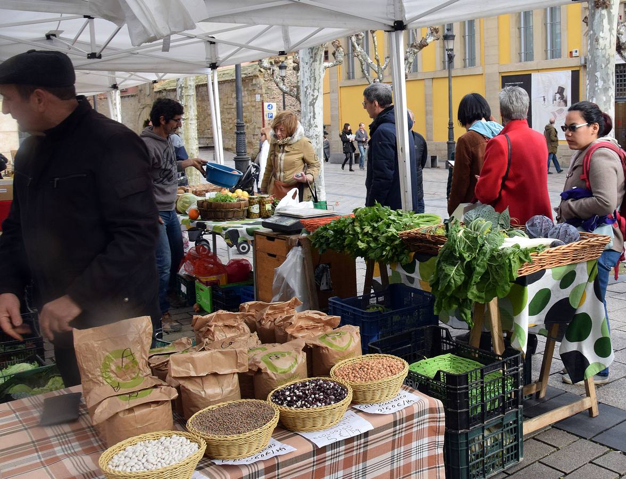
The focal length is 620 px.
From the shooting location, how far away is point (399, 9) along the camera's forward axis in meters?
4.88

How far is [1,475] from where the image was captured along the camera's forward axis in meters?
1.81

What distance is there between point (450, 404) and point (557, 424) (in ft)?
3.87

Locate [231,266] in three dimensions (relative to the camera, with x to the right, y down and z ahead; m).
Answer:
(-0.80, 0.26, 6.07)

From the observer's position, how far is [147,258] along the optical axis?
229 cm

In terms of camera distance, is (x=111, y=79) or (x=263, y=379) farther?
(x=111, y=79)

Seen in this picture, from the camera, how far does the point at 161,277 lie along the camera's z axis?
17.8 feet

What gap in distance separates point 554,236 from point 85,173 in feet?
8.17

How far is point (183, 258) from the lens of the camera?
253 inches

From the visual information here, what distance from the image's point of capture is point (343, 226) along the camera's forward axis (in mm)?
4285

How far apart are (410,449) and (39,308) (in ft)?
5.38

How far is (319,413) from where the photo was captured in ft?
6.75

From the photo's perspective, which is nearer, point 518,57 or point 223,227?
point 223,227

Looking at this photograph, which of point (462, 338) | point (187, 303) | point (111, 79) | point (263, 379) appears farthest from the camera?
point (111, 79)

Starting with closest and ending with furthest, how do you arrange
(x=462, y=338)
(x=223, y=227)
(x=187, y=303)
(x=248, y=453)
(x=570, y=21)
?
1. (x=248, y=453)
2. (x=462, y=338)
3. (x=223, y=227)
4. (x=187, y=303)
5. (x=570, y=21)

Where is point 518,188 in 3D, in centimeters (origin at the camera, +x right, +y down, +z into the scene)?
(136, -34, 410)

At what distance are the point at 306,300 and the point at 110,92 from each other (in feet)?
34.2

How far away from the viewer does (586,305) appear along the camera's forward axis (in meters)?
3.45

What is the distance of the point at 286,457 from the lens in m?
1.93

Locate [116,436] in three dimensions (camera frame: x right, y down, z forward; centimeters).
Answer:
(-61, 61, 192)

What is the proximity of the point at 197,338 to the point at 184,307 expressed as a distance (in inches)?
148

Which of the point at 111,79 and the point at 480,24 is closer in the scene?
the point at 111,79

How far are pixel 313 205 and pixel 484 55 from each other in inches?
870
